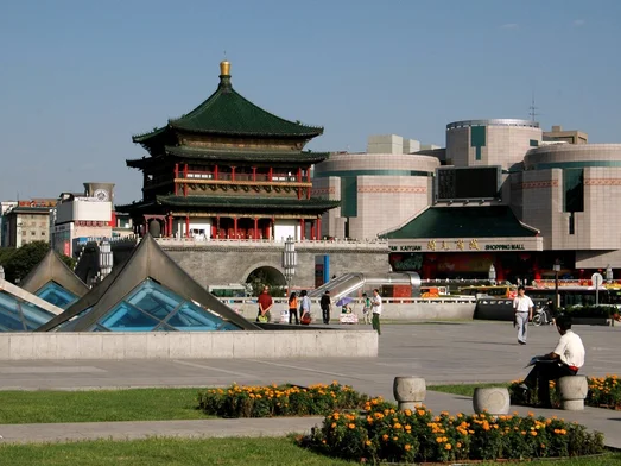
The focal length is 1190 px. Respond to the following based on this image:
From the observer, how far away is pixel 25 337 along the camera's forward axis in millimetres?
26055

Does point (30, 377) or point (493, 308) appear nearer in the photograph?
point (30, 377)

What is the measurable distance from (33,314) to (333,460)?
69.8 ft

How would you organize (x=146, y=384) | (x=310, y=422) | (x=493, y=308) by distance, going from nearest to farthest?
(x=310, y=422)
(x=146, y=384)
(x=493, y=308)

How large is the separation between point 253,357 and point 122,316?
3.18m

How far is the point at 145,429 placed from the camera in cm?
1409

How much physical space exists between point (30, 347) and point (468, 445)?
1584 cm

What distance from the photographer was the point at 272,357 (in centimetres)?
2778

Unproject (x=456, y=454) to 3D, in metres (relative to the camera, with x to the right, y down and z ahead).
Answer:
(1.50, 2.27, 12.21)

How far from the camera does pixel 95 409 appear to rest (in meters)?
16.3

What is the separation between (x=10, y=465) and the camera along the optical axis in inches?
453

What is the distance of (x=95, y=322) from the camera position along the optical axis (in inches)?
1077

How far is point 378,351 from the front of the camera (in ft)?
101

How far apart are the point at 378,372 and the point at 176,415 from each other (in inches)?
342

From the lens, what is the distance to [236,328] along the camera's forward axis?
28651mm

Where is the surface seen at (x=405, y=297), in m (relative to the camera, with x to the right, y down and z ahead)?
(6.01, 4.10, 75.36)

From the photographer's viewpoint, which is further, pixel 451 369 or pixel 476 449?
pixel 451 369

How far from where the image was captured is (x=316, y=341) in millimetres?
28469

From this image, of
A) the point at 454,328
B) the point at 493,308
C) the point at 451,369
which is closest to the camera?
the point at 451,369

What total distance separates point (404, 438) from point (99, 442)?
3378 mm

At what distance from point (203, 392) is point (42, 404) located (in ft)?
7.71

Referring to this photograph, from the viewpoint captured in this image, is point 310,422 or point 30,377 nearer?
point 310,422

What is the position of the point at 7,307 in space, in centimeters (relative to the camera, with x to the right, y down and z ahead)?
(-795, 195, 3139)
